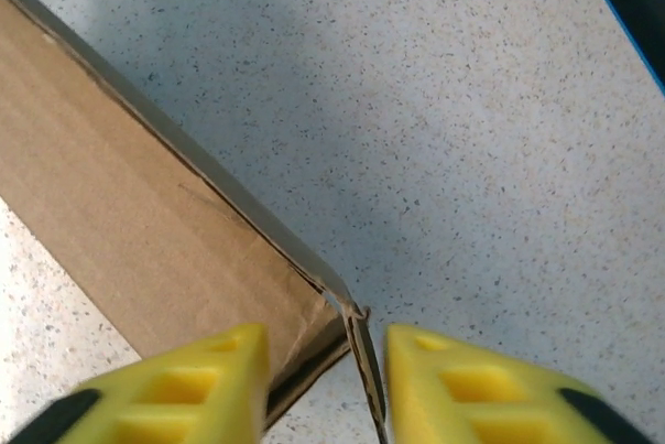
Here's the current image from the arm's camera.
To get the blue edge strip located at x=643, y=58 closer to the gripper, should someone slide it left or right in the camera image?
left

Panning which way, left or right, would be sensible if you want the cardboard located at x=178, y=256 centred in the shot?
left

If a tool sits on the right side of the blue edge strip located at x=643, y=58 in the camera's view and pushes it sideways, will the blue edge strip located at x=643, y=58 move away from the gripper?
no

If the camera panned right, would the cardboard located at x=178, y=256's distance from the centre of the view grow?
yes

